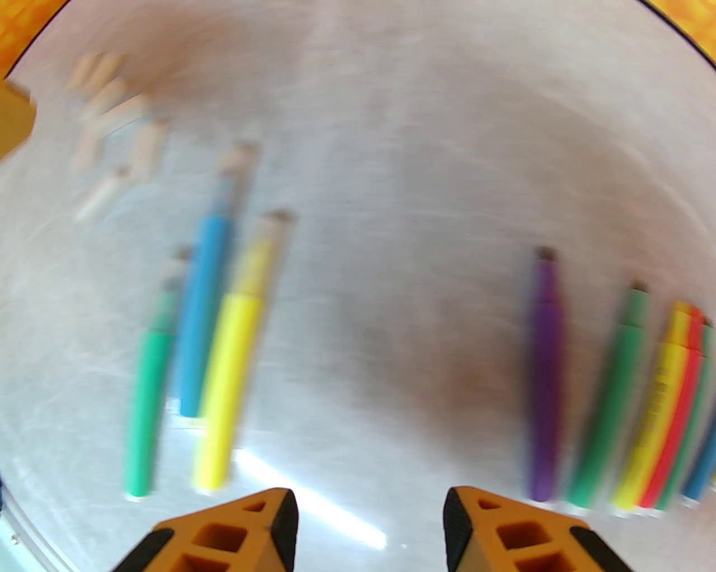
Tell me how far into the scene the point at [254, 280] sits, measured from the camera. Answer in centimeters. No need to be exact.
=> 17 centimeters
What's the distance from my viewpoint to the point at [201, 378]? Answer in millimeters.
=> 158 millimeters
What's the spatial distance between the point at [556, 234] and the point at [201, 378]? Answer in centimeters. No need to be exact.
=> 18 centimeters
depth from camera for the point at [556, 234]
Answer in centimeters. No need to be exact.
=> 16 centimeters
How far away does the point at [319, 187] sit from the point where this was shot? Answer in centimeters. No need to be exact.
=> 17 centimeters
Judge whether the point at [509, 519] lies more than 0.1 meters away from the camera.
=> No
